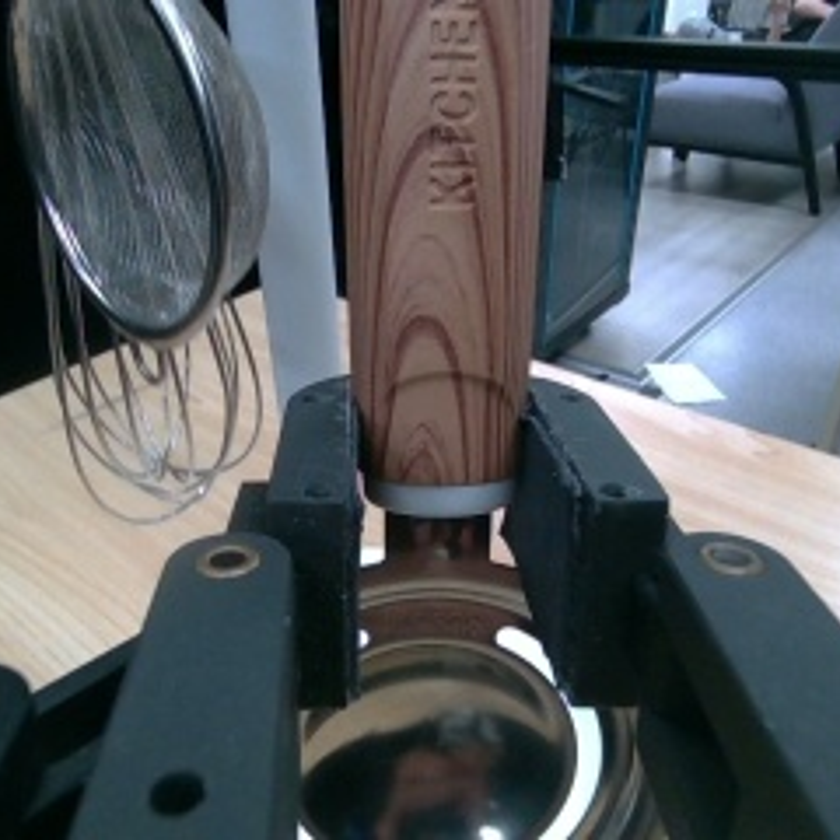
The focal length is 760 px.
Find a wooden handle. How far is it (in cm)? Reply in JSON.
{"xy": [439, 57], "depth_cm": 8.3}
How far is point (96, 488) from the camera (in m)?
0.46
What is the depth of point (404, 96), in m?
0.09
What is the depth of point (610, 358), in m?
1.90
